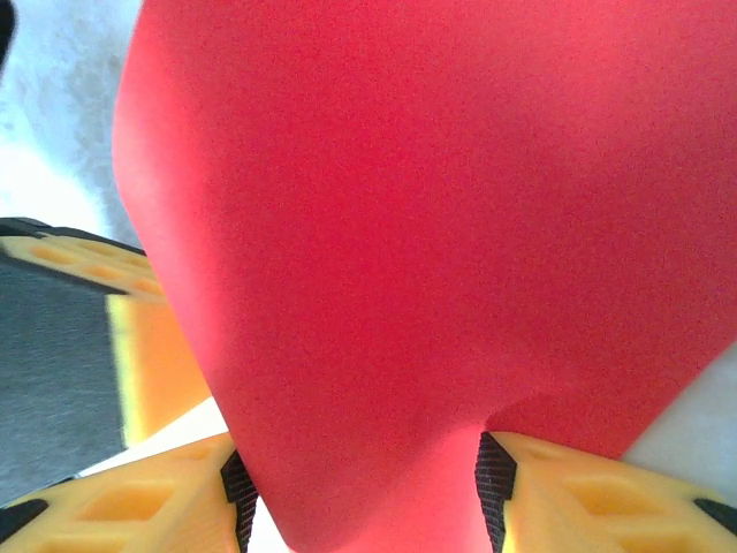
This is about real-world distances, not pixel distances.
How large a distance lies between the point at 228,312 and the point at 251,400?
0.019 m

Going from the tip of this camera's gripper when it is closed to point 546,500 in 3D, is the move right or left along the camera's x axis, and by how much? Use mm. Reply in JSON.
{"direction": "right", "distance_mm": 24}

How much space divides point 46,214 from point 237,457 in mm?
212

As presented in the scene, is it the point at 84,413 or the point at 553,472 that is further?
the point at 84,413

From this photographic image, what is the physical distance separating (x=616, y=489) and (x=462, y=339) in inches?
1.32

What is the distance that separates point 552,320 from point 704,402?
2.4cm

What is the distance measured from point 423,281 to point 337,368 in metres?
0.024

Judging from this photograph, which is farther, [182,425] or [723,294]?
[182,425]

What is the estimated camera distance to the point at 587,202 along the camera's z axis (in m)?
0.069

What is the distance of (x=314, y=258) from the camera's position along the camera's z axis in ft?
0.267

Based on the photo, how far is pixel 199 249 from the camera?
0.265ft

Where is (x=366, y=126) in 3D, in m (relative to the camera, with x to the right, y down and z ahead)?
(0.000, -0.026, 0.076)

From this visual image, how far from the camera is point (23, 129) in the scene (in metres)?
0.217

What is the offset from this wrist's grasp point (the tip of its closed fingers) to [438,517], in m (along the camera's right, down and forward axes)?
(0.014, 0.016, 0.004)

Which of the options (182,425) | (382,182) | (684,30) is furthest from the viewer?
(182,425)

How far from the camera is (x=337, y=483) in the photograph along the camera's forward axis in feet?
0.314

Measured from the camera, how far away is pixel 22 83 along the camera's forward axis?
20.3 centimetres

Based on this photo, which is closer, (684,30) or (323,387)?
(684,30)

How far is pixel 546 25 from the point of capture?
0.065 metres

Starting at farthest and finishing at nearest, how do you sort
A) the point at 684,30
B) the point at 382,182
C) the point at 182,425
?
the point at 182,425, the point at 382,182, the point at 684,30

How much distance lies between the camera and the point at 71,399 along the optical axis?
96mm

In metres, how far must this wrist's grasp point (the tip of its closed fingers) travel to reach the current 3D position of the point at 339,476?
0.009

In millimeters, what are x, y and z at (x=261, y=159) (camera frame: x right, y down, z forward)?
(-18, -21, 77)

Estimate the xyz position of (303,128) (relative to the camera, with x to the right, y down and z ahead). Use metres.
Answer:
(-0.011, -0.025, 0.075)

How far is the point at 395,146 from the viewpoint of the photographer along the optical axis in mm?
77

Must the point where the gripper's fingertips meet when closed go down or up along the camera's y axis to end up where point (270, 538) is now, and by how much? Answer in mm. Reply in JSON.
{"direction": "down", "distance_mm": 58}

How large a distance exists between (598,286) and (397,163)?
38 millimetres
